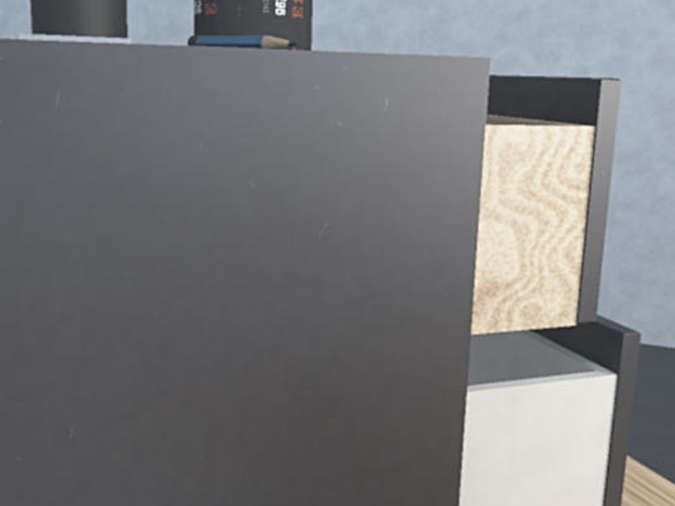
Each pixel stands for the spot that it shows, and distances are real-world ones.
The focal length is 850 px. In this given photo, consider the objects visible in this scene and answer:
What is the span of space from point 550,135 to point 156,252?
0.206 meters

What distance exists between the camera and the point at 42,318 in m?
0.350

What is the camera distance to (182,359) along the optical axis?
1.234ft

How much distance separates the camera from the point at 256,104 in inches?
14.34

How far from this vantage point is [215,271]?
37.3cm

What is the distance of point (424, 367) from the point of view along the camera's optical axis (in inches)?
16.62

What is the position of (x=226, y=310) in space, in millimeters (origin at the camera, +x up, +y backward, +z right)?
(-26, -378, -50)

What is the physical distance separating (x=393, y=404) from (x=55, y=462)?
0.160 meters

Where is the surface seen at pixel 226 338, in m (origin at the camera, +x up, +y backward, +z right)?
(-0.038, -0.381, -0.050)

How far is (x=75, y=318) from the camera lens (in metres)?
0.355

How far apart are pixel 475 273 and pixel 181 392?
15.9cm

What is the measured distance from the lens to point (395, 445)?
1.396 feet

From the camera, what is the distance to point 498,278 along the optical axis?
0.438m

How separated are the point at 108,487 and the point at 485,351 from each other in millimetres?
306

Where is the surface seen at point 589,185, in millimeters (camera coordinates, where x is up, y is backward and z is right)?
(35, -446, 132)

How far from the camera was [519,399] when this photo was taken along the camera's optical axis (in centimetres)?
46.0
